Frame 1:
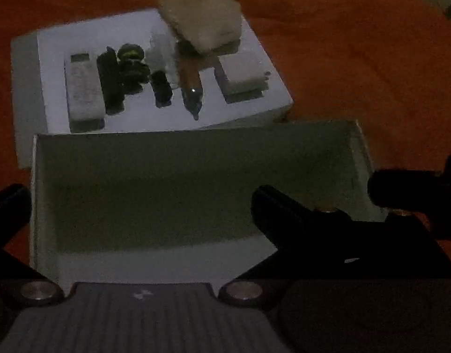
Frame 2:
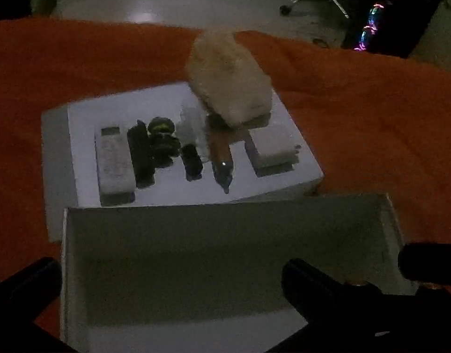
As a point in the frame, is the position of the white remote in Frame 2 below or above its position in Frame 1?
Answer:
below
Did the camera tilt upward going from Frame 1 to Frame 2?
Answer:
yes
